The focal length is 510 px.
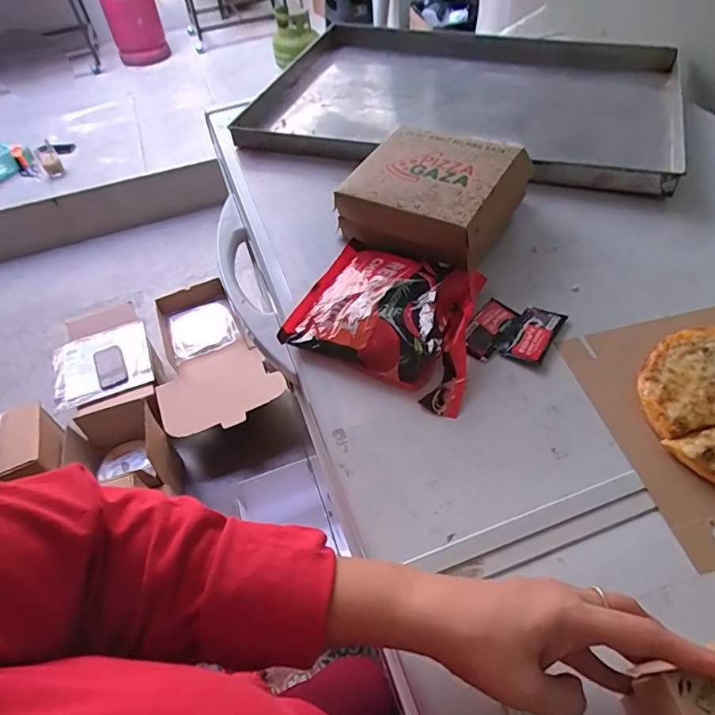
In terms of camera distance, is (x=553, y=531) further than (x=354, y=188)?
No

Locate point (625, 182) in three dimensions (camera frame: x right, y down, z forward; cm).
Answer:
(31.1, -20.3, 58.9)

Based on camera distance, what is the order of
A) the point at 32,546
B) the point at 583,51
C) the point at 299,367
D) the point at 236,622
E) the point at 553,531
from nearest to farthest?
the point at 32,546, the point at 236,622, the point at 553,531, the point at 299,367, the point at 583,51

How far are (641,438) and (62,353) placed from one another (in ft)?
5.610

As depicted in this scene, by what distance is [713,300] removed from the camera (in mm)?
485

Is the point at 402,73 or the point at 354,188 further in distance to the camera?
the point at 402,73

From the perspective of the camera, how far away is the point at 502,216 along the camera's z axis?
55.6 centimetres

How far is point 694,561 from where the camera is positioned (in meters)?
0.342

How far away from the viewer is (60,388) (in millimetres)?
1524

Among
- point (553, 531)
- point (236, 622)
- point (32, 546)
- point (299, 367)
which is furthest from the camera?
point (299, 367)

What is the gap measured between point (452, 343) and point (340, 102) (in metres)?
0.582

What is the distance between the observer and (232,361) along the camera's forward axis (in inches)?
61.52

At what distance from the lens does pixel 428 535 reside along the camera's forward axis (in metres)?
0.366

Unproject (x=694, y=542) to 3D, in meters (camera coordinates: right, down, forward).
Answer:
(0.232, 0.128, 0.349)

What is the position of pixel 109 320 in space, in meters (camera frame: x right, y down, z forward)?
(-0.878, -0.130, 1.799)

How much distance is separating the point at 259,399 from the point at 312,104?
0.827 m

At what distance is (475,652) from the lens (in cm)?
25.3

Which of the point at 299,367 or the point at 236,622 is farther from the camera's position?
the point at 299,367

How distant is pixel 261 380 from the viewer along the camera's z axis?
4.819 ft

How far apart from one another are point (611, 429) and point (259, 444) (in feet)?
3.750

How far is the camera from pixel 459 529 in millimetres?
368

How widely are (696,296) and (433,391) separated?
0.925 feet

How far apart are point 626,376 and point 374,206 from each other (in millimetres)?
291
